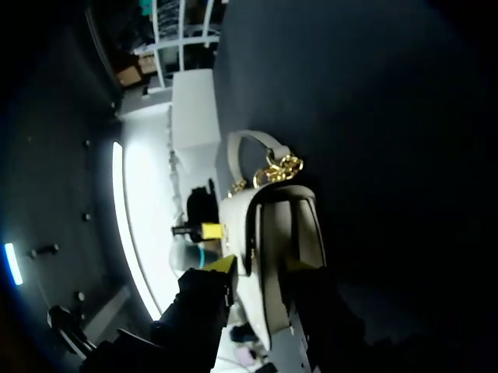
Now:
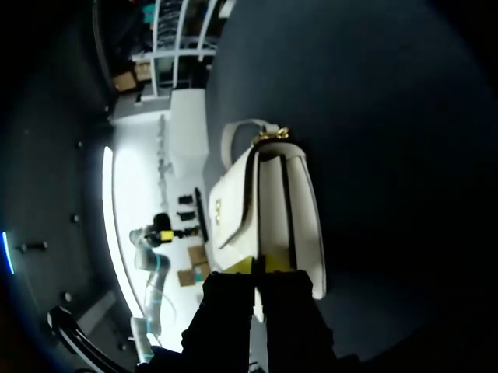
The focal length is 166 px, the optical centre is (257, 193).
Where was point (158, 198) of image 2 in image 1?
[170, 191]
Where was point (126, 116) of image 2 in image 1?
[134, 110]
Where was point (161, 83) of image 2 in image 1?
[167, 74]
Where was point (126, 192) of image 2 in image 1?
[137, 186]
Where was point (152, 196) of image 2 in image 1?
[164, 190]
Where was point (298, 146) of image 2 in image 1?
moved
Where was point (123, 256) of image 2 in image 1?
[137, 251]
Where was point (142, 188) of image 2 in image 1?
[153, 181]
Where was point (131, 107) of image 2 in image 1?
[138, 101]
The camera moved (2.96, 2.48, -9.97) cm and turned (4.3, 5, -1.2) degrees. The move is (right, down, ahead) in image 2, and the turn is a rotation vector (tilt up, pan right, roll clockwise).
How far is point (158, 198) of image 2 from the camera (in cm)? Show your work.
Match in image 1: (170, 191)
Lens distortion: too large to triangulate
Estimated depth ≈ 262.2 cm
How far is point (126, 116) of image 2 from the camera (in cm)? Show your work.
Match in image 1: (134, 110)
Lens distortion: too large to triangulate
Estimated depth ≈ 240.6 cm
